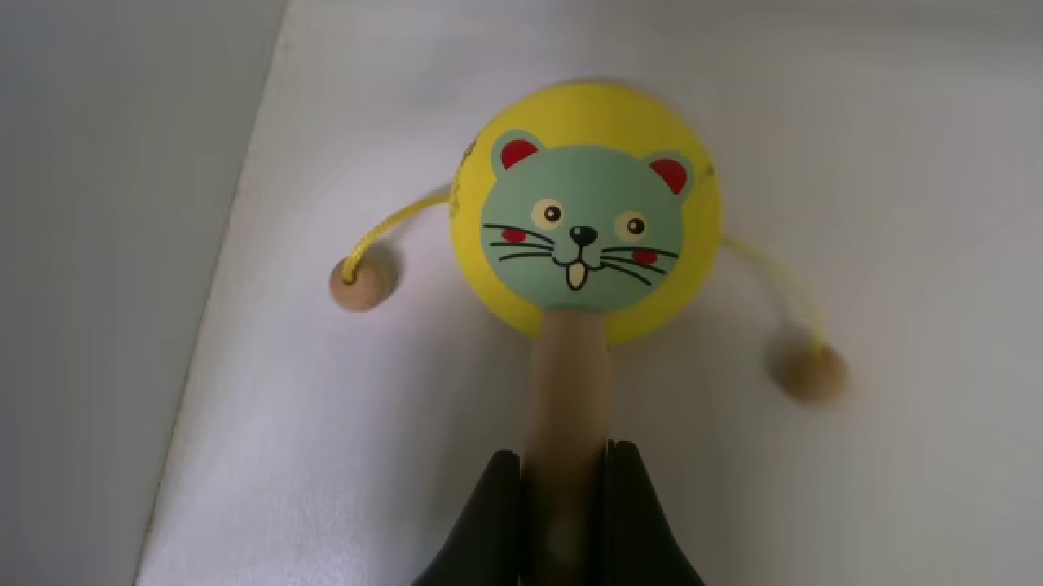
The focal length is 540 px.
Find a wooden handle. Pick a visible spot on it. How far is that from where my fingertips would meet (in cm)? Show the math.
Where the fingertips would meet: at (520, 487), depth ≈ 9.7 cm
Wooden handle: at (571, 401), depth ≈ 9.0 cm
Forward = object depth - fingertip depth = 9.0 - 9.7 = -0.7 cm
Right of the fingertips ≈ 0.8 cm
Down from the fingertips ≈ -1.7 cm
Total distance = √(forward² + right² + down²) = √((-0.7)² + 0.8² + (-1.7)²) = 2.0 cm
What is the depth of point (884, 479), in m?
0.10
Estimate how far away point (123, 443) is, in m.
0.10
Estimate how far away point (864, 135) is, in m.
0.11
